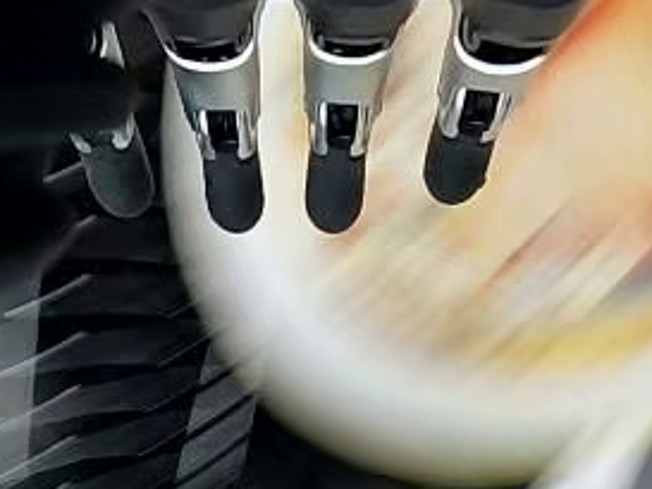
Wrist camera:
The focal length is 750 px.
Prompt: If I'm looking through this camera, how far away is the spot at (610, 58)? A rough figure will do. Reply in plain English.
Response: From the viewpoint of this photo, the spot at (610, 58) is 26 cm away.

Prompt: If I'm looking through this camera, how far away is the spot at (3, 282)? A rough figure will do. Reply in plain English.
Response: From the viewpoint of this photo, the spot at (3, 282) is 6 cm away.

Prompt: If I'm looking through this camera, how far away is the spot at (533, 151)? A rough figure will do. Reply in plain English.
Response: From the viewpoint of this photo, the spot at (533, 151) is 26 cm away.

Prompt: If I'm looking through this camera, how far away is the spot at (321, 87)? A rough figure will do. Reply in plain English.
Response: From the viewpoint of this photo, the spot at (321, 87) is 15 cm away.

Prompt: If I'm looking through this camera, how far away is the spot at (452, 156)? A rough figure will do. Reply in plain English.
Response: From the viewpoint of this photo, the spot at (452, 156) is 17 cm away.

